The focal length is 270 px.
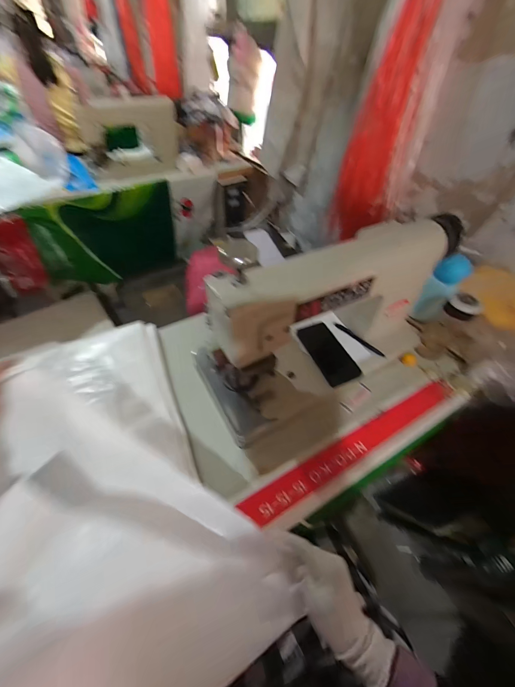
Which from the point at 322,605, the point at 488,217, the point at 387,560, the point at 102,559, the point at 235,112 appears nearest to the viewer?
the point at 102,559

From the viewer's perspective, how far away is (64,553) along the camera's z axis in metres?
0.280

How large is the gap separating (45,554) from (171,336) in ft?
1.594

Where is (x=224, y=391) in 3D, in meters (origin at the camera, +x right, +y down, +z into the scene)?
(-0.067, 0.097, 0.554)

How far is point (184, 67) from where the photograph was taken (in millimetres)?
2047

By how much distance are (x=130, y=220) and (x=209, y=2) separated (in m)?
1.481

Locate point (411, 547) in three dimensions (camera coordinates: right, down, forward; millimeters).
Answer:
(576, 762, 1021)

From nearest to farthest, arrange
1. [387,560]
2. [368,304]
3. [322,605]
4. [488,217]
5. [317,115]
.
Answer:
[322,605] < [368,304] < [488,217] < [387,560] < [317,115]

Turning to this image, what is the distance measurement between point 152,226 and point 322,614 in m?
1.847

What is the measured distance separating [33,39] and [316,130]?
1852 mm

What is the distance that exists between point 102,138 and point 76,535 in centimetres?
174.1

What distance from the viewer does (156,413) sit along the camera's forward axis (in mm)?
530

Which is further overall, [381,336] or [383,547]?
[383,547]

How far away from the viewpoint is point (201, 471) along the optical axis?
501 millimetres

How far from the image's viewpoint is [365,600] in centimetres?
45.3

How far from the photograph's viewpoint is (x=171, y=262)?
188.8 centimetres

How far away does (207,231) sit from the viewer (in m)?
1.820

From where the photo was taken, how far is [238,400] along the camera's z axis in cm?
53.4

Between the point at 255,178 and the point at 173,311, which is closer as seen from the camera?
the point at 255,178

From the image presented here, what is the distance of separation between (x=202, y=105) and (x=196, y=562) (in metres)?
2.027

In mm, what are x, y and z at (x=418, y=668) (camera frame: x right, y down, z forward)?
(192, 386, 325)

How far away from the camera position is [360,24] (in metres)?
0.973

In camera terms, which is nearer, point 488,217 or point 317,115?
point 488,217
